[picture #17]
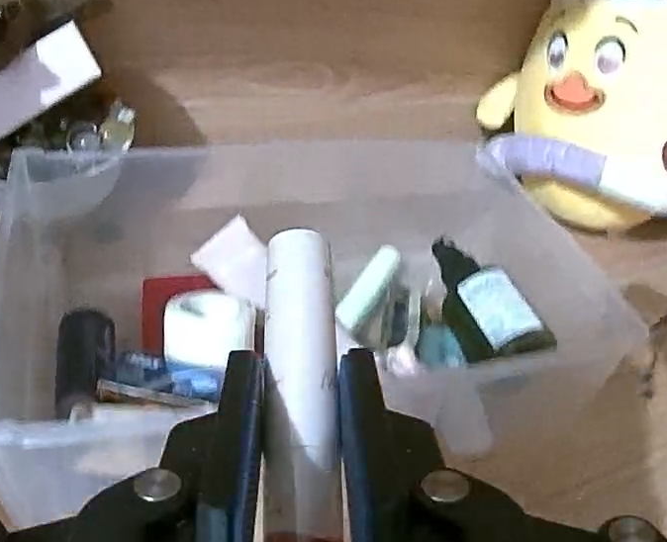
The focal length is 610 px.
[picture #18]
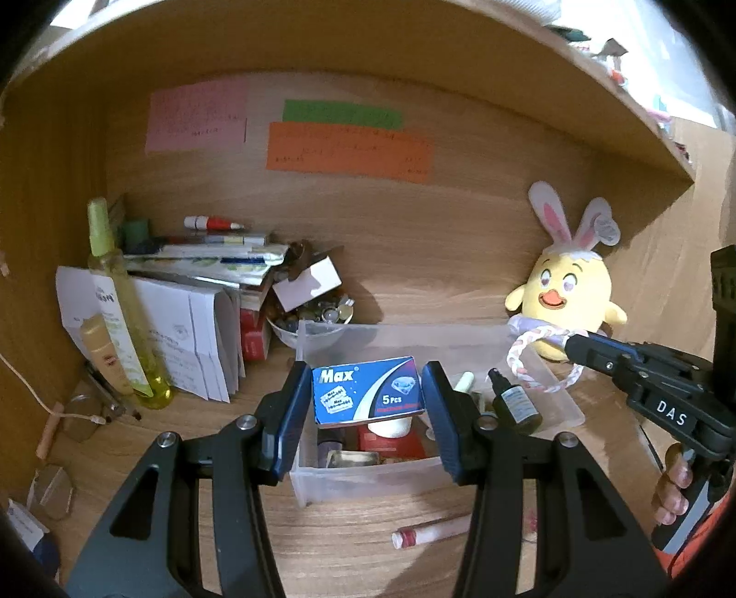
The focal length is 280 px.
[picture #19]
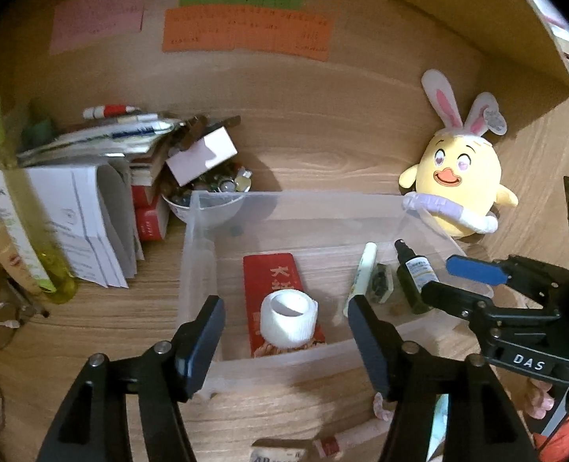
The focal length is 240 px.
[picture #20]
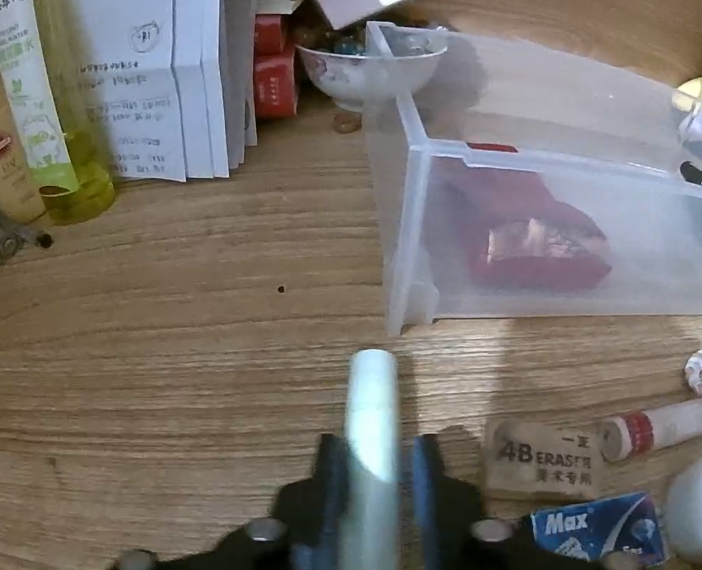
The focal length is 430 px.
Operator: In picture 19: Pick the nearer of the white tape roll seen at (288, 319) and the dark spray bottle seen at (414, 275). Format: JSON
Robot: {"value": "white tape roll"}
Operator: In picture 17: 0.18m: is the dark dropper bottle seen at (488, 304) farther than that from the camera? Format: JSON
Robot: {"value": true}
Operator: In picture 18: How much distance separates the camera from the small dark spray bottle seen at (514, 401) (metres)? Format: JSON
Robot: {"value_m": 0.255}
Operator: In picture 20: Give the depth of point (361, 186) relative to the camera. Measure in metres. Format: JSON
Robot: {"value_m": 0.228}
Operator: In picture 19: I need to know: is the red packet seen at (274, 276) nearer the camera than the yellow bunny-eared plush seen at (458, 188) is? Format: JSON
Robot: {"value": true}
